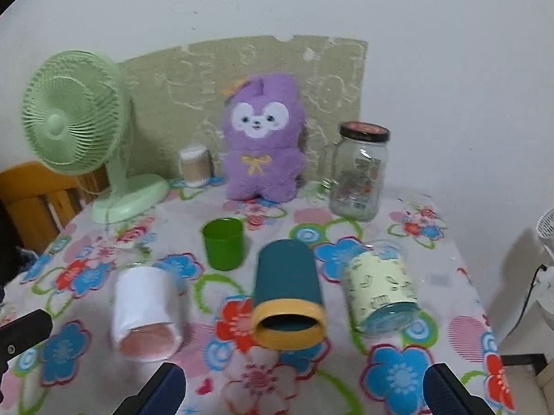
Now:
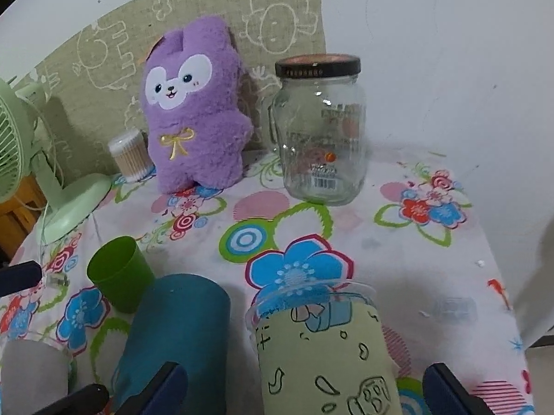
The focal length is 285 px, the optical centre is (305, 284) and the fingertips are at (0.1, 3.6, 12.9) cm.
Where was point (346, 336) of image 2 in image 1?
[397, 263]
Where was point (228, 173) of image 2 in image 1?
[287, 192]
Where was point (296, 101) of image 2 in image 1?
[349, 152]
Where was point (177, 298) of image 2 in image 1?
[296, 250]
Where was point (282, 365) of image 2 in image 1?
[369, 273]
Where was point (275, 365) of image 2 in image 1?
[365, 274]
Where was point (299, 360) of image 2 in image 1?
[378, 270]
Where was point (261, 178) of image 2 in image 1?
[308, 199]
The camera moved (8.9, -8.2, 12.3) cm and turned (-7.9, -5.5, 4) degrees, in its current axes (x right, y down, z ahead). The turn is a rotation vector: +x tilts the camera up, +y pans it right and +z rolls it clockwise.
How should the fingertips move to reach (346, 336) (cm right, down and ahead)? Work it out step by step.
Match in image 1: (397, 263)
Lens distortion: small
Without the rotation = (397, 263) rotated by (7.9, 5.5, -4) degrees = (427, 213)
Disparity in y = 213 - 336 = -123 px
Pixels from centre = 213 - 284 = -71 px
Depth = (focal length * move down - pixels from centre * move ahead) / disparity = (285 * (-8.2) - (-71) * 12.3) / (-123) = (-2337 - (-873.3)) / (-123) = -1463.7 / (-123) = 11.9 cm
Right of the camera = (x - centre x) * depth / focal length = (346 - 305) * 11.9 / 285 = 1.7 cm
Down from the camera = (y - centre y) * depth / focal length = (336 - 284) * 11.9 / 285 = 2.2 cm
From the fingertips = (right, down, depth) - fingertips = (1.7, 2.2, 11.9) - (0.1, 3.6, 12.9) = (1.6, -1.4, -1.0) cm
Between the fingers? maybe
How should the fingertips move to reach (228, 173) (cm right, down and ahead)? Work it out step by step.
Match in image 1: (287, 192)
Lens distortion: too large to triangulate
Depth by eye: about 29.9 cm
Right of the camera: about -8.7 cm
Down from the camera: about -12.6 cm
From the fingertips = (right, down, depth) - fingertips = (-8.7, -12.6, 29.9) - (0.1, 3.6, 12.9) = (-8.8, -16.2, 17.0) cm
Between the fingers? no
